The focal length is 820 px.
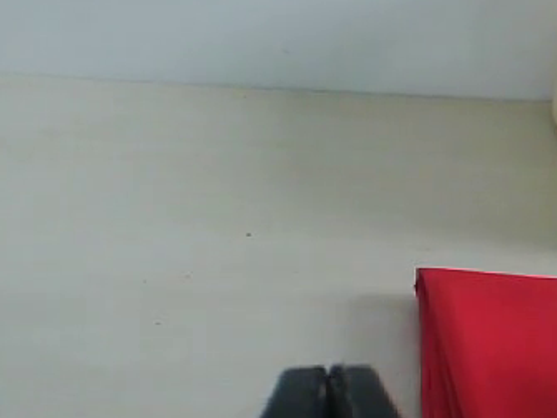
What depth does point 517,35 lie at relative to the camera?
65.1cm

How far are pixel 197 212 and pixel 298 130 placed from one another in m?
0.136

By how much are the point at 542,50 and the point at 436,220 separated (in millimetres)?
228

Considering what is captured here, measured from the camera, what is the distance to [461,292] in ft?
1.334

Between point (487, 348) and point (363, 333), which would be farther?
point (363, 333)

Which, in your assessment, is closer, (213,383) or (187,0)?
(213,383)

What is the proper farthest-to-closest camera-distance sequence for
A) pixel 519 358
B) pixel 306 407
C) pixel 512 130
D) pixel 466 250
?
pixel 512 130 → pixel 466 250 → pixel 519 358 → pixel 306 407

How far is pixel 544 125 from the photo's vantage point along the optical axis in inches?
25.10

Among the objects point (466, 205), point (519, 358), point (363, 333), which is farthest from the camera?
point (466, 205)

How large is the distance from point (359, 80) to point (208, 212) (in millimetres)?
224

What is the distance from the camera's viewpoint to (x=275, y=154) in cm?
58.5

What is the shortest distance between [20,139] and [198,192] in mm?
146

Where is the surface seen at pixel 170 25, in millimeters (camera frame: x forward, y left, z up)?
(657, 86, 145)

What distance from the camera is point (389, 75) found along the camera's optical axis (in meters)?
0.674

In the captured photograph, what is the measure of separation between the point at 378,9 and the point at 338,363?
1.120 ft

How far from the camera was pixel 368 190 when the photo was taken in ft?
1.789

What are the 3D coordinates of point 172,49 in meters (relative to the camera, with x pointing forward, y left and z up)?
(0.668, 0.086, 0.129)

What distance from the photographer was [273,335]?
41.6 cm

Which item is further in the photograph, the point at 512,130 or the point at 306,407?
the point at 512,130

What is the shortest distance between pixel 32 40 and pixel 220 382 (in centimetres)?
39.3

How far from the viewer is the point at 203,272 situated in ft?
1.512

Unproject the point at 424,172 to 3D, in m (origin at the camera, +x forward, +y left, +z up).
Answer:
(0.567, -0.102, 0.026)

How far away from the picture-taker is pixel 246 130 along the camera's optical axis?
61.5 cm
